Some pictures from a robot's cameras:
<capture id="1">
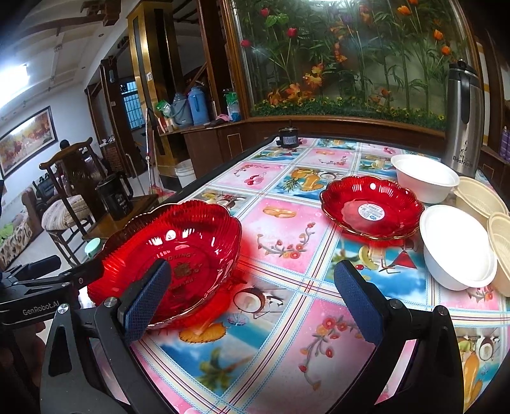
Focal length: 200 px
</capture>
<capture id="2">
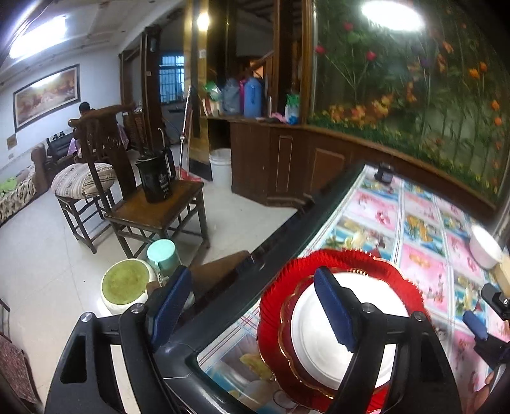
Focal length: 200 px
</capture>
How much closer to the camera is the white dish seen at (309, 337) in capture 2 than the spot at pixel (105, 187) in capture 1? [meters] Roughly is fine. 0.7m
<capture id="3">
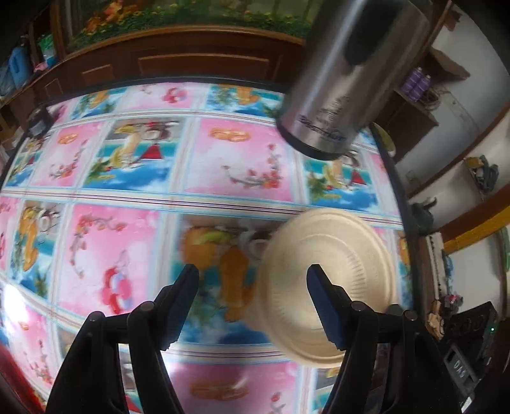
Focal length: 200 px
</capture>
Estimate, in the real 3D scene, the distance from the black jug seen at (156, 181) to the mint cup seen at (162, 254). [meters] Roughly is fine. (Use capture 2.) about 0.6m
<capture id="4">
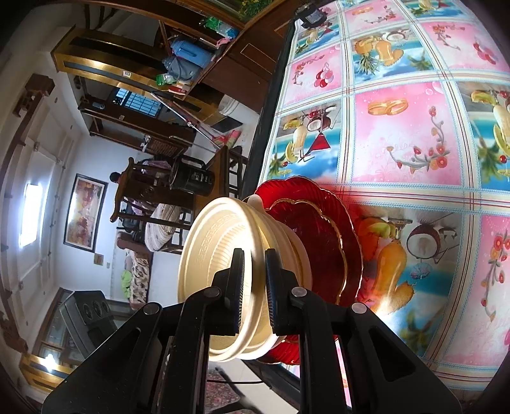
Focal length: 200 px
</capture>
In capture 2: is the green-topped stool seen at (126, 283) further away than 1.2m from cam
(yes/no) no
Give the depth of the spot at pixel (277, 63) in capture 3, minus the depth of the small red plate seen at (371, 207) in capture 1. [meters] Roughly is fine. 0.5m
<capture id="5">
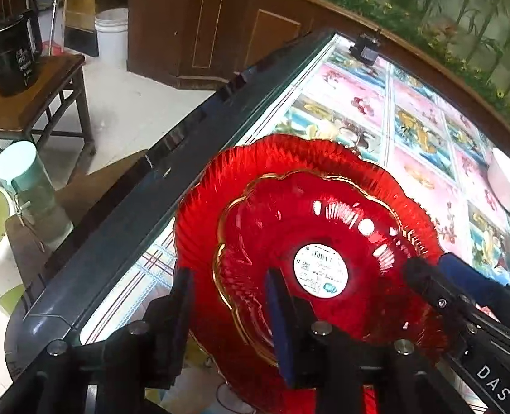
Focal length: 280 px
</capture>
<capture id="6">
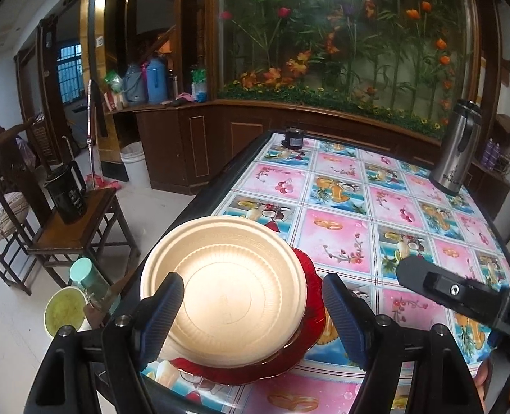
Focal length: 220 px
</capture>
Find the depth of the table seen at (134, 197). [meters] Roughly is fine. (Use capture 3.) about 0.2m
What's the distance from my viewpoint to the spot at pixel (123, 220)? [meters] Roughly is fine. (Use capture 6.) about 1.0m
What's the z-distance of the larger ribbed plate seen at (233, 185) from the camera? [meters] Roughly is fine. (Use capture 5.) about 0.2m
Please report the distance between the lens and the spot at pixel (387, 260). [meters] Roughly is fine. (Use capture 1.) about 0.2m
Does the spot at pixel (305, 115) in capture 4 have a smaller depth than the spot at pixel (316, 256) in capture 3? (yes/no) no
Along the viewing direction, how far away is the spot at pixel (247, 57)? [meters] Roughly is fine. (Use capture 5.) about 1.4m
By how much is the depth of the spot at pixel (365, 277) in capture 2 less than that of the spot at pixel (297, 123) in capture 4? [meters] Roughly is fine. 0.1m
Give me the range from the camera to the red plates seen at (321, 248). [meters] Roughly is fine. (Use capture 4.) about 0.2m
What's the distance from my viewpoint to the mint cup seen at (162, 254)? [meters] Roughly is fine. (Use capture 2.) about 0.4m
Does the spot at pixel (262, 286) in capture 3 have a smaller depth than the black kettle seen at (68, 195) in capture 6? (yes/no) yes
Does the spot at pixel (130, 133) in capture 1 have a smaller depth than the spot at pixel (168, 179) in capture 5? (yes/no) no
